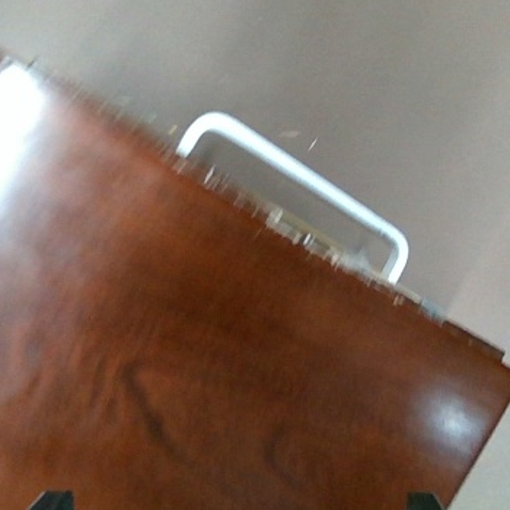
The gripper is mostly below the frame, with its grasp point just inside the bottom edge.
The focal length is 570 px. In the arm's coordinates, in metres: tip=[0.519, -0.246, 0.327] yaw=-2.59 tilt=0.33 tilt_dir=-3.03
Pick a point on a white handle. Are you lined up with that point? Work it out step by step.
White handle: pixel (212, 123)
Spot straight below the gripper: (178, 360)
Offset right in the picture ≈ 0.043 m
Offset up in the picture ≈ 0.123 m
Picture right, in the arm's axes = (cos(yaw), sin(yaw)) = (cos(-2.59), sin(-2.59)) = (-0.852, -0.524)
Picture up, in the arm's axes = (-sin(yaw), cos(yaw)) = (0.524, -0.852)
Move = offset right * picture right + offset up * picture up = 0.043 * (-0.852, -0.524) + 0.123 * (0.524, -0.852) = (0.028, -0.127) m
New position = tip + move = (0.519, -0.246) + (0.028, -0.127) = (0.547, -0.373) m
Distance to move = sqrt(0.028^2 + (-0.127)^2) = 0.130 m
Lined up (within 0.02 m)? 0.130 >= 0.02, so no
